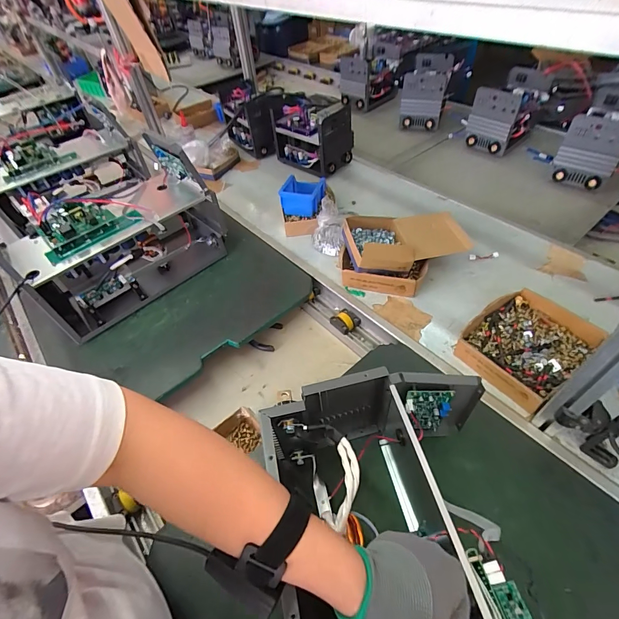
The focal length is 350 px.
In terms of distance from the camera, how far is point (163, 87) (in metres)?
1.833

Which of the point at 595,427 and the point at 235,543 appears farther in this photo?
the point at 595,427

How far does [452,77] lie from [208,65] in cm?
150.8

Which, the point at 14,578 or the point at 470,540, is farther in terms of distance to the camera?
the point at 470,540

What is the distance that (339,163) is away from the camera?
1.228m

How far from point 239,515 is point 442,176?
4.162 feet

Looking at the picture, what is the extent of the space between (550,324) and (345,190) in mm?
722

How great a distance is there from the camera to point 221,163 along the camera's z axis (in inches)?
49.64

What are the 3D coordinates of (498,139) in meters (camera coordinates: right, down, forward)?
(0.657, -0.590, 1.225)

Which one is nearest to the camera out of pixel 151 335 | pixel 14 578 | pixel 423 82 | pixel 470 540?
pixel 14 578

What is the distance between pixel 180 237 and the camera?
3.479ft

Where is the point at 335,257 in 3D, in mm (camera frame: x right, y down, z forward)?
(70, -144, 969)

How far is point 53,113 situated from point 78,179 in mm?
567

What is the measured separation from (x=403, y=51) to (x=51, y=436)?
2124 mm

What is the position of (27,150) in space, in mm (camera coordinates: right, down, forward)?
(-827, -467, 1034)

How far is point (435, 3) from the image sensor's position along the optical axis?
383 mm

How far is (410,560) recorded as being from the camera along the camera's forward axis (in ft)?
0.960

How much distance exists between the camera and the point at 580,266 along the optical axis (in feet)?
2.831

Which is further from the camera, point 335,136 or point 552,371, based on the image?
point 335,136

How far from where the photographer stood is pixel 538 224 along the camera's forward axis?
101.3cm

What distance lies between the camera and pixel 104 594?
0.328m

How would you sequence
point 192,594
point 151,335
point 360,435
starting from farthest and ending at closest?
point 151,335
point 360,435
point 192,594

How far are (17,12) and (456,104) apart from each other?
7.079ft
